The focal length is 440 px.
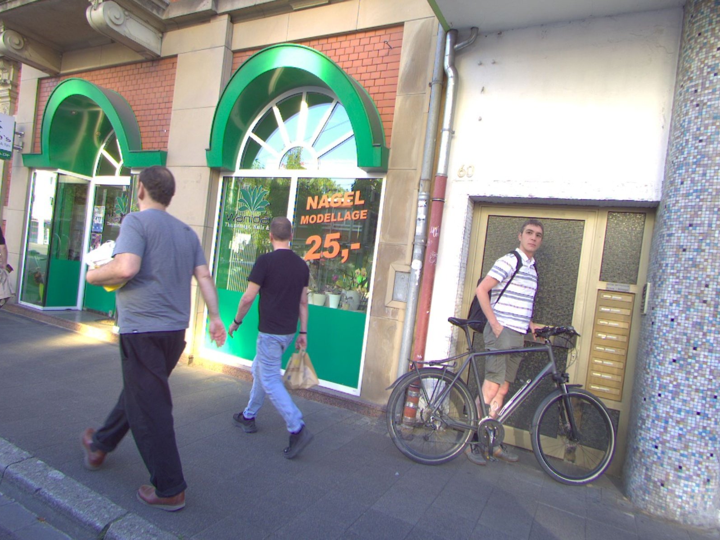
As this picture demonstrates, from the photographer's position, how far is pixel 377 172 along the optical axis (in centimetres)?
464

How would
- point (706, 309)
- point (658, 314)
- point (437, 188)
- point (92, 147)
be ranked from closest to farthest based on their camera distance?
point (706, 309) < point (658, 314) < point (437, 188) < point (92, 147)

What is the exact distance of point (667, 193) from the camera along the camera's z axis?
3571mm

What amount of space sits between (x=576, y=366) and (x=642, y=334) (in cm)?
57

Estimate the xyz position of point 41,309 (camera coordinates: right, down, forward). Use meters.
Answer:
(-5.21, 0.62, 7.11)

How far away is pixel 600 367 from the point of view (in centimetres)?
392

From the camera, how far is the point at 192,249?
2.62 meters

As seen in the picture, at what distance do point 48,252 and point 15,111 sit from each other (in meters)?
2.94

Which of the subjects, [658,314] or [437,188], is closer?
[658,314]

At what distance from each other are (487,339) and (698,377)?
4.65 ft

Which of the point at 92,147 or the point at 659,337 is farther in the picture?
the point at 92,147

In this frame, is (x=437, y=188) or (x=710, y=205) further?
(x=437, y=188)

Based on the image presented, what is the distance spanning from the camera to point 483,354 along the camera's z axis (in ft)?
11.7

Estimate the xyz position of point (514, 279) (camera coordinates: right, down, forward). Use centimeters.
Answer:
(127, 7, 371)

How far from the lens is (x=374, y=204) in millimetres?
10835

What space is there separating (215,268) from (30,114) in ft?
23.6

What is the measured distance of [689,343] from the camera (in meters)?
3.11

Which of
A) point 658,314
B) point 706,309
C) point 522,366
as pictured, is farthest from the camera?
point 522,366

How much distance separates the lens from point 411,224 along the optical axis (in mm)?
4374

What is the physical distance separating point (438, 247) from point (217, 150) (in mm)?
2936

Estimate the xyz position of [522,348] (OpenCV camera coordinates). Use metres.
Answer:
(1.36, 0.63, 3.74)

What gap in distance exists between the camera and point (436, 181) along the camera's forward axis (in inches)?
172

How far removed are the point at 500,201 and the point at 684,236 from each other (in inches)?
58.3
